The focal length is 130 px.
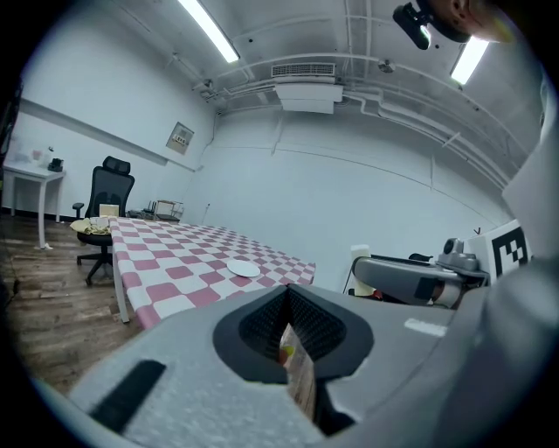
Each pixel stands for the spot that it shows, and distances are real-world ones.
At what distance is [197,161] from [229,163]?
0.990m

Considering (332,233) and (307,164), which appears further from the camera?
(307,164)

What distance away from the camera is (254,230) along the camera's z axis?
81.30 inches

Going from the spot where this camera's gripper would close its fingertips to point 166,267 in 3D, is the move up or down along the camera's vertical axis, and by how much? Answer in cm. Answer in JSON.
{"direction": "down", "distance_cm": 10.2}

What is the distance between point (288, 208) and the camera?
6.345ft

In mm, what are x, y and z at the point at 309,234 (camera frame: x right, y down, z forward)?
(382, 188, 1805)

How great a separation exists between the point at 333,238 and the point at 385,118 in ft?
6.136

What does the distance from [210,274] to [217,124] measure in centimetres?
371.2

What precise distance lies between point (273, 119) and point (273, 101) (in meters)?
0.456

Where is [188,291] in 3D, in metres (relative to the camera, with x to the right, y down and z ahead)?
(-0.263, 0.198, 0.298)

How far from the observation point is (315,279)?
1.719 metres

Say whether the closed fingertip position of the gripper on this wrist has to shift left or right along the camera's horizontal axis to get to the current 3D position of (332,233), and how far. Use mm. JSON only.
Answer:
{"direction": "right", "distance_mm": 671}

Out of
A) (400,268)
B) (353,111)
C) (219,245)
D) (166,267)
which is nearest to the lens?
(400,268)

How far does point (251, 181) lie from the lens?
7.164 ft

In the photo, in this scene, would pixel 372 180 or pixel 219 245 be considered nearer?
pixel 219 245

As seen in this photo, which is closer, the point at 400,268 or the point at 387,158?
the point at 400,268

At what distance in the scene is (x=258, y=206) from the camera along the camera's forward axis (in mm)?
2090

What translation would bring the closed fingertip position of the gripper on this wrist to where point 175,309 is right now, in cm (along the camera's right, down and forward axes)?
(-25.5, 15.0, 11.0)

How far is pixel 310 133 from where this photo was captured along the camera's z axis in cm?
196.6

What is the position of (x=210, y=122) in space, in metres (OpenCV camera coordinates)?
(-1.707, -2.362, 2.496)

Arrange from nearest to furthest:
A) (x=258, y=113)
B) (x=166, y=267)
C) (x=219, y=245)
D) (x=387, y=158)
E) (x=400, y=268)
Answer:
(x=400, y=268), (x=166, y=267), (x=219, y=245), (x=387, y=158), (x=258, y=113)

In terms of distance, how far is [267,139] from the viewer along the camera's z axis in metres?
2.193

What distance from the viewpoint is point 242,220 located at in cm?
215.5

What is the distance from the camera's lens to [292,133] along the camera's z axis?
6.791 ft

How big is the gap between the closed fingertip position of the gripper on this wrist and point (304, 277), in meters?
0.649

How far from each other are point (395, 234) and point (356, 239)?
55.6 cm

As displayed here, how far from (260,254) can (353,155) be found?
191.4 cm
